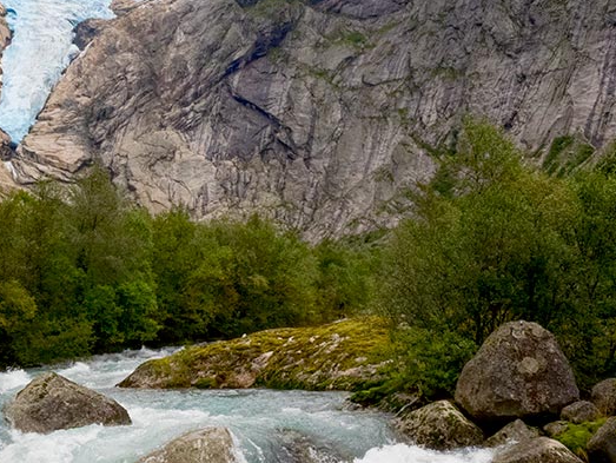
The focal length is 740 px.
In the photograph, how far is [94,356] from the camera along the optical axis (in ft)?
163

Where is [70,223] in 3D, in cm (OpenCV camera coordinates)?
(-1657, -56, 5180)

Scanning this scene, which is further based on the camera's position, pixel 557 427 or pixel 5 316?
pixel 5 316

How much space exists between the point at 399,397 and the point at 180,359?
48.6ft

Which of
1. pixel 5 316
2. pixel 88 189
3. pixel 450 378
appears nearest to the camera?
pixel 450 378

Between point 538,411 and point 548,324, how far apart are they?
6.03 meters

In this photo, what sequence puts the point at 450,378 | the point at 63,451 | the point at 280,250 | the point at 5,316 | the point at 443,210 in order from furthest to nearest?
the point at 280,250
the point at 5,316
the point at 443,210
the point at 450,378
the point at 63,451

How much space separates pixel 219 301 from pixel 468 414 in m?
35.6

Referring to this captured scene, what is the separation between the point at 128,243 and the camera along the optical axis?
53.0 meters

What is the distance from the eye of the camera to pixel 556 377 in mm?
25092

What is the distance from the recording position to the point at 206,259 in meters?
58.9

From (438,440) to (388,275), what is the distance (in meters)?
11.4

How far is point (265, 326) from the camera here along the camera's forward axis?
60.5 metres

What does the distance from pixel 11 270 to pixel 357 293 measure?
36.3 metres

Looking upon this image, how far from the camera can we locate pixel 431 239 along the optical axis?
32.5 meters

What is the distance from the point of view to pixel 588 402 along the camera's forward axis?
24.3 meters

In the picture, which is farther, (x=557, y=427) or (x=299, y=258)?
(x=299, y=258)

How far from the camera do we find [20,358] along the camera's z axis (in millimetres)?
43333

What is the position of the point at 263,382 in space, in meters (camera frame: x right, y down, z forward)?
(-2.35, 7.98, 39.08)

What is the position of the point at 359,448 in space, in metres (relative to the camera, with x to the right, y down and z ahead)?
(1.74, 7.26, 24.68)

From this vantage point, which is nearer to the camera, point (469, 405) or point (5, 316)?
point (469, 405)

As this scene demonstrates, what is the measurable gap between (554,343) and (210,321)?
36.3 meters

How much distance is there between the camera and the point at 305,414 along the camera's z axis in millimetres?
29462
